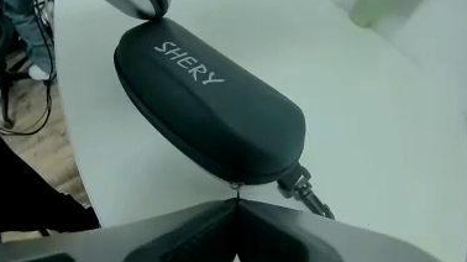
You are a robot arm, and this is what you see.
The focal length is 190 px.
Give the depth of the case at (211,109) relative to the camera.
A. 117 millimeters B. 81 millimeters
A.
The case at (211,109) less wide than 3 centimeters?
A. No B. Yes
A.
